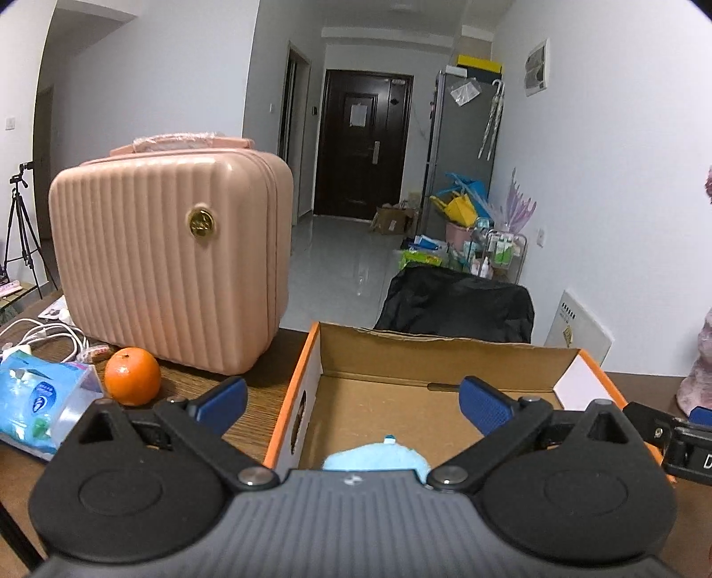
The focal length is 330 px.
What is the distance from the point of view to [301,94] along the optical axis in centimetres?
323.4

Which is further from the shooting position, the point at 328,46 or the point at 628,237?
the point at 328,46

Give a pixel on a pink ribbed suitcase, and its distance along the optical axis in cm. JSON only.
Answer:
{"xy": [169, 258], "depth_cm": 27.4}

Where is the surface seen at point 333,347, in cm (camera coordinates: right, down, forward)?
(-2.2, 5.2, 35.2)

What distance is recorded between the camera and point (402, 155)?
13.471 feet

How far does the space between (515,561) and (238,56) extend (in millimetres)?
2765

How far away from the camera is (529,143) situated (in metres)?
1.66

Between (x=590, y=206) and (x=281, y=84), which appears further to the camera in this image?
(x=281, y=84)

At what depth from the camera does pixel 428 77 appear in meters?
3.56

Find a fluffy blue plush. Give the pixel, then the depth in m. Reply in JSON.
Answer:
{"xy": [376, 456], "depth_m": 0.231}

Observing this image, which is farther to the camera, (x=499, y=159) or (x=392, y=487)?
(x=499, y=159)

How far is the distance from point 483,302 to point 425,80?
387.3cm

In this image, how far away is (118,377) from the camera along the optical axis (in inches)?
9.98

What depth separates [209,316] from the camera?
29.5 cm

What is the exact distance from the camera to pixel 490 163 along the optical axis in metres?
2.44

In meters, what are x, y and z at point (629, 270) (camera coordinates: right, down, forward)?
(0.869, -0.088, 0.783)

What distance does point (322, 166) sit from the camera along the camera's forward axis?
14.015ft

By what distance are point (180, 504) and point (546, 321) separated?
1581 mm

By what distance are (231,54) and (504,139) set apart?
2.17 metres

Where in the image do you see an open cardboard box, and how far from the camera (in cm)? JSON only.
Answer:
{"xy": [445, 360], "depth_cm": 35.1}

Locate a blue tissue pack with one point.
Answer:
(40, 400)
